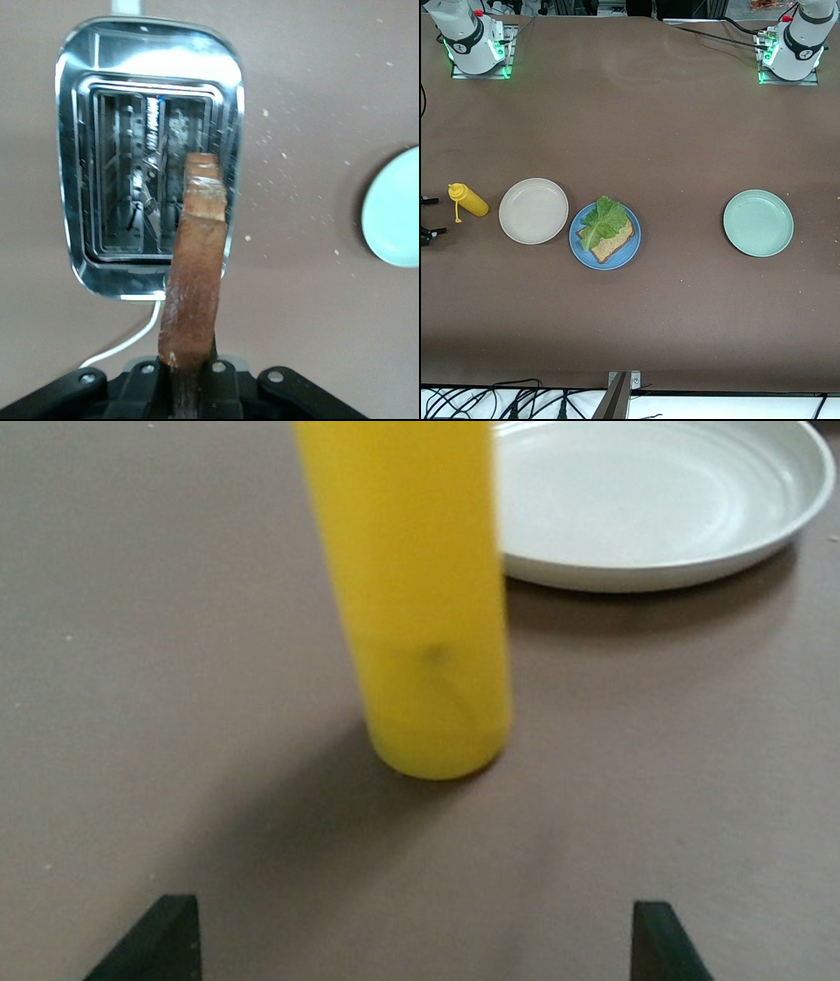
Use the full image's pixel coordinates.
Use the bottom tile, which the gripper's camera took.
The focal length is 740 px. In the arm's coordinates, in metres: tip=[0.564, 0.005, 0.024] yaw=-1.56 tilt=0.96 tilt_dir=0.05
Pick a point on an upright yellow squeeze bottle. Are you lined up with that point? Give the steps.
Upright yellow squeeze bottle: at (394, 500)
Where the gripper would land, going straight down: (434, 974)
Gap right in the picture ≈ -0.001 m
Gap up in the picture ≈ 0.066 m
Picture right, in the arm's axes = (cos(yaw), sin(yaw)) = (cos(-1.56), sin(-1.56)) = (0.011, -1.000)
Picture up, in the arm's axes = (-sin(yaw), cos(yaw)) = (1.000, 0.011)
Move = gap right * picture right + gap up * picture up = -0.001 * (0.011, -1.000) + 0.066 * (1.000, 0.011) = (0.066, 0.002) m
Goal = tip + move = (0.564, 0.005) + (0.066, 0.002) = (0.630, 0.007) m
Distance to move = sqrt(0.066^2 + 0.002^2) = 0.066 m
Lined up (within 0.02 m)? 0.066 >= 0.02, so no
